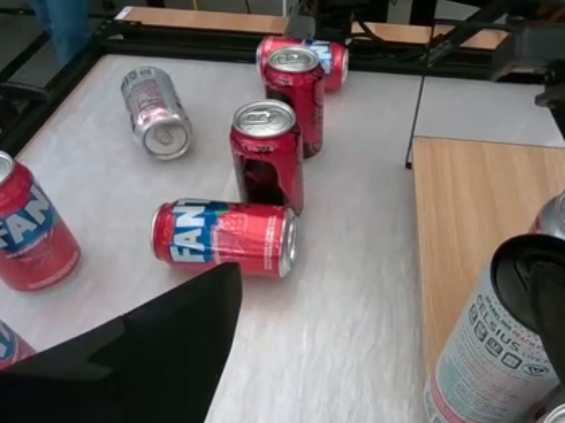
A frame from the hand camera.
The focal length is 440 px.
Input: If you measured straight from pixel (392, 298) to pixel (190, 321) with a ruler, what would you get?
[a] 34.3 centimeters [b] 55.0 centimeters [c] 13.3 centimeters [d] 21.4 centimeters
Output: a
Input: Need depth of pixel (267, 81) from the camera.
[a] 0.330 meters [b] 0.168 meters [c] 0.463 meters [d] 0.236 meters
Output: c
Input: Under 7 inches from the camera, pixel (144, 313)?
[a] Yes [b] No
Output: a
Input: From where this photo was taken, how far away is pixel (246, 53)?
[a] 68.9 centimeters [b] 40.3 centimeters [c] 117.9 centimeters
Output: a
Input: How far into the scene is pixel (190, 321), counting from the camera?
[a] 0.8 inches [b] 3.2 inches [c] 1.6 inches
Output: b
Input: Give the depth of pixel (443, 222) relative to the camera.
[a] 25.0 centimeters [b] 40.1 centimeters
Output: b
